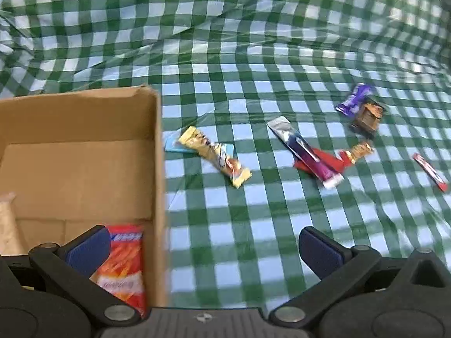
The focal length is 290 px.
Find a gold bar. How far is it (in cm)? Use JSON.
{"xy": [214, 155], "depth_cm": 43.6}
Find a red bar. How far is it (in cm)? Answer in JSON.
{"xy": [430, 171], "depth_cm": 45.3}
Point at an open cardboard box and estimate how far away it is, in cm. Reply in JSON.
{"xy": [67, 116], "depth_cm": 37.8}
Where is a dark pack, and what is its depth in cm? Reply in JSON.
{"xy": [368, 116], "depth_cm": 50.4}
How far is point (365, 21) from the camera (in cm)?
56.7
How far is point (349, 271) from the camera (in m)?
0.076
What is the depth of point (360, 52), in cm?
61.3
